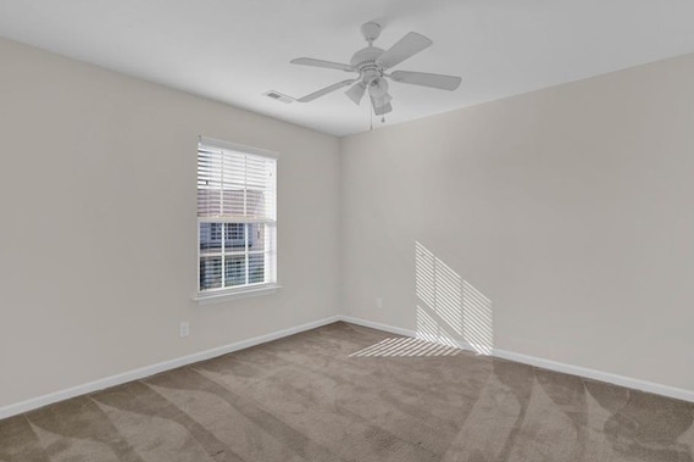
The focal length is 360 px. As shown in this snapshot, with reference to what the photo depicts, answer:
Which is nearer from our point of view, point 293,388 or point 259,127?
point 293,388

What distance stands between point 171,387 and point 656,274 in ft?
13.2

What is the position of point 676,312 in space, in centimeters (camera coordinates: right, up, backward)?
(253, -63, -271)

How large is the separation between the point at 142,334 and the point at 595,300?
156 inches

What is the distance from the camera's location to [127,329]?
10.1 feet

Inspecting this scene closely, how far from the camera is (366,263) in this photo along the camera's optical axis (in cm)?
485

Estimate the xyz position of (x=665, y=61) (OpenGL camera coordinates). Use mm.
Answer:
(2478, 1319, -2769)

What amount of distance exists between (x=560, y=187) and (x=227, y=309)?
138 inches

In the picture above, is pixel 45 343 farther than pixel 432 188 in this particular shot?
No

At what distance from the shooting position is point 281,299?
14.4 feet

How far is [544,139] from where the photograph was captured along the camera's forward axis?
3376mm

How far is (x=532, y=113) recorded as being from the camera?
344 centimetres

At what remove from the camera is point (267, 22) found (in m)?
2.32

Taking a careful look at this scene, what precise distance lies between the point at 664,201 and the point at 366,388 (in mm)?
2784

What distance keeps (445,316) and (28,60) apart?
4.29 metres

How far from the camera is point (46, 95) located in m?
2.70

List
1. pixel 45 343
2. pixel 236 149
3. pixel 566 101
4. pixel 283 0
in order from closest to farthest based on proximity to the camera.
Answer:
pixel 283 0 < pixel 45 343 < pixel 566 101 < pixel 236 149

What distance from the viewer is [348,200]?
5047mm

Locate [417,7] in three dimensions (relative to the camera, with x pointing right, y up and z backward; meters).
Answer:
(0.43, 1.34, -2.16)

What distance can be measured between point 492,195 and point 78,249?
3749mm

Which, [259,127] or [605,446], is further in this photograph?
[259,127]

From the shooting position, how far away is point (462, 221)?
3.94m

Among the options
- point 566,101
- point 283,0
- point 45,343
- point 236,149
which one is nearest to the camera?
point 283,0
